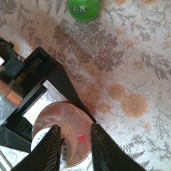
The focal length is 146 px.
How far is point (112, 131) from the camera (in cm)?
27.1
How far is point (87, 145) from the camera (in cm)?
13.6
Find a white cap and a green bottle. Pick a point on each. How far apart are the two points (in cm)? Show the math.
White cap: pixel (67, 143), depth: about 9.6 cm
Green bottle: pixel (84, 4), depth: about 24.1 cm
Gap in the image plane: about 17.1 cm
Depth gap = 24.1 - 9.6 = 14.5 cm
Straight-line distance = sqrt(gap in the image plane^2 + depth gap^2) = sqrt(17.1^2 + 14.5^2) = 22.4 cm
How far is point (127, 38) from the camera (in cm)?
28.4
